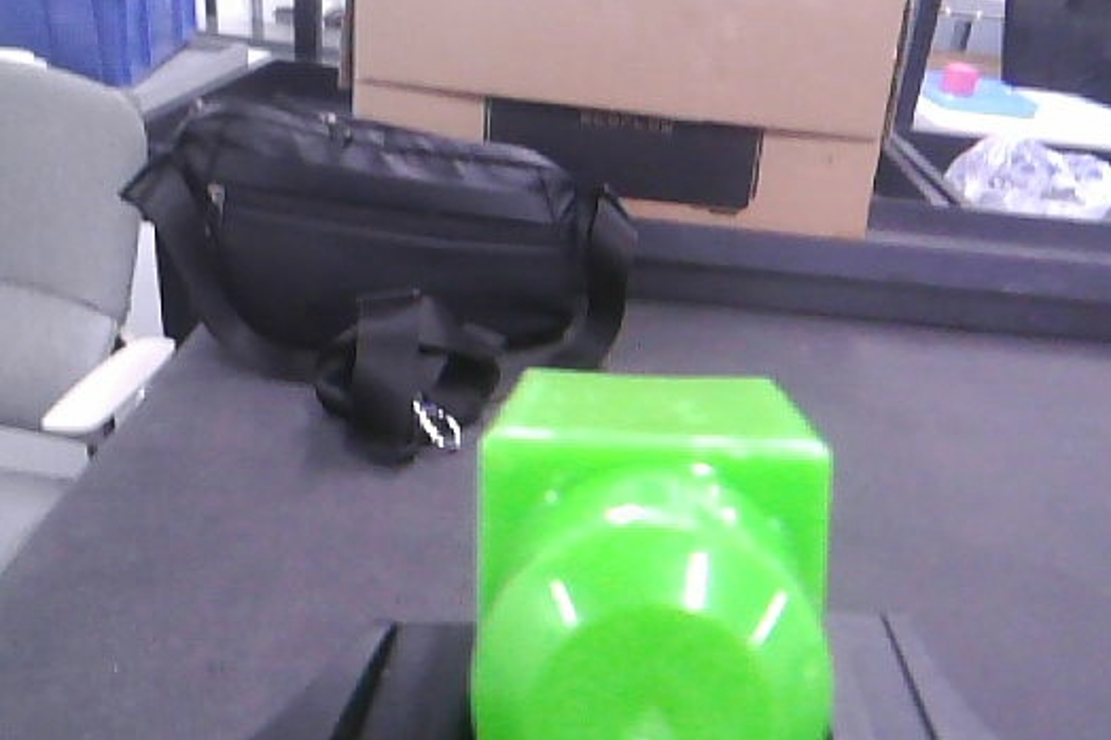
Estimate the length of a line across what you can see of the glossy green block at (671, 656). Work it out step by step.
Actual size ≈ 2.8 cm
Edge pixels: (473, 655), (830, 658)
Apparent size = √((830 - 473)² + (658 - 655)²) = 357 px
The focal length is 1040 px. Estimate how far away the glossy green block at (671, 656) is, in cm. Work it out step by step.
Distance = focal length × actual size / apparent size = 1040 × 2.8 / 357 = 8.2 cm
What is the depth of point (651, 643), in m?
0.075
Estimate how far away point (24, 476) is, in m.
1.172
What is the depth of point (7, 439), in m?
1.183
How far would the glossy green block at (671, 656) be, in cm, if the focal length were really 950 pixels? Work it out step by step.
Distance = focal length × actual size / apparent size = 950 × 2.8 / 357 = 7.5 cm
